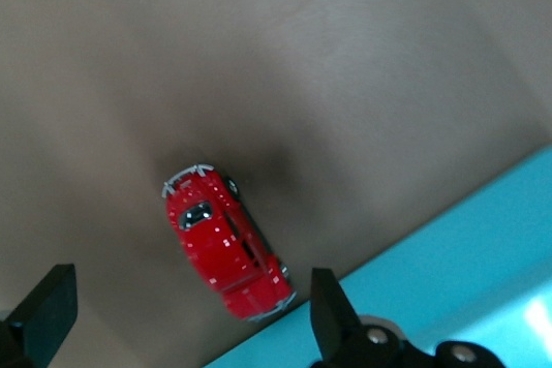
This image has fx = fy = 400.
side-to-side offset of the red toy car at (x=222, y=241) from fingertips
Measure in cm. To line the gripper up with the red toy car at (x=222, y=241), it needs to move 1.1 cm right.
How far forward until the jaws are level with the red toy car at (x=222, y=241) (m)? Moving straight along its axis, the tool tip reaches the level of the red toy car at (x=222, y=241) after 0.066 m.
